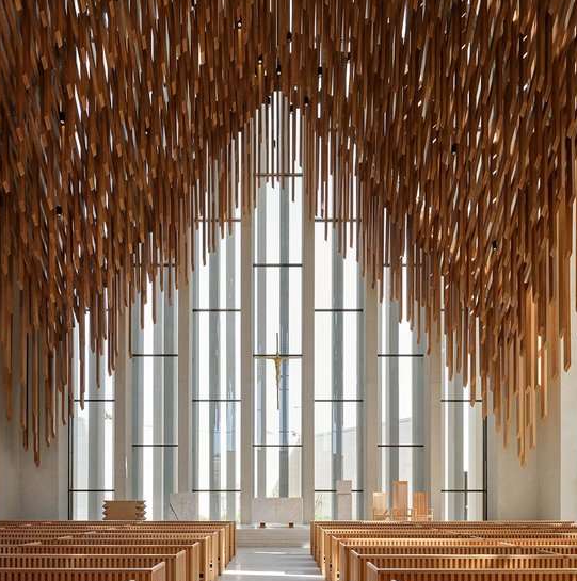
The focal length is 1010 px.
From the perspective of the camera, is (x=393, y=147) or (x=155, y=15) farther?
(x=393, y=147)

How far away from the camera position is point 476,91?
11.9m

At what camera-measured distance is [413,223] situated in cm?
1535

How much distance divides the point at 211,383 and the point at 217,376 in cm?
17

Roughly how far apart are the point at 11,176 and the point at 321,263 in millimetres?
9001

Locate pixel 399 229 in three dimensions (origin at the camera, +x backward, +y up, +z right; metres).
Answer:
(-15.82, 0.95, 1.73)

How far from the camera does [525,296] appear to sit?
12058 mm

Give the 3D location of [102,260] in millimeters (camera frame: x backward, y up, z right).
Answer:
(-14726, 435, -2701)

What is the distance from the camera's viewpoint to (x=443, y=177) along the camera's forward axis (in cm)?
1349

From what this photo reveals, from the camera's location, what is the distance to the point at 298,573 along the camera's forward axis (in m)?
12.1

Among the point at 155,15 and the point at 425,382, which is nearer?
the point at 155,15

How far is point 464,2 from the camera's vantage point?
11.8 m

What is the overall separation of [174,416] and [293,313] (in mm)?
3182

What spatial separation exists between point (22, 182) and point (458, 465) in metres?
11.0

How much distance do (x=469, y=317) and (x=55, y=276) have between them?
6028 mm

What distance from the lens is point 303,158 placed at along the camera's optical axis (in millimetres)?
19966

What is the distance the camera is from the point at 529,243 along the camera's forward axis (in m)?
11.4

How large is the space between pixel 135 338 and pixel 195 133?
5.83 m

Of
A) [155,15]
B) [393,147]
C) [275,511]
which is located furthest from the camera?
[275,511]

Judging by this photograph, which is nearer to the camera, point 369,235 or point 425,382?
point 369,235

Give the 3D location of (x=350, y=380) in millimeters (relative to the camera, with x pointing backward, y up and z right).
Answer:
(-20602, -1822, 1258)

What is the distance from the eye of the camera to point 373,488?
64.6 feet

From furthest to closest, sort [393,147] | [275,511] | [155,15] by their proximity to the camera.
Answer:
[275,511]
[393,147]
[155,15]
